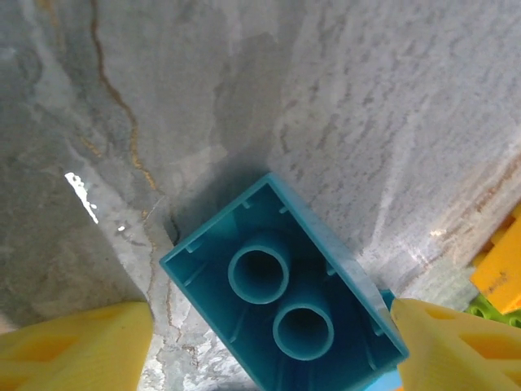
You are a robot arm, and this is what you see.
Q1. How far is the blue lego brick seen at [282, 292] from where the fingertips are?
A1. Around 2.7 cm.

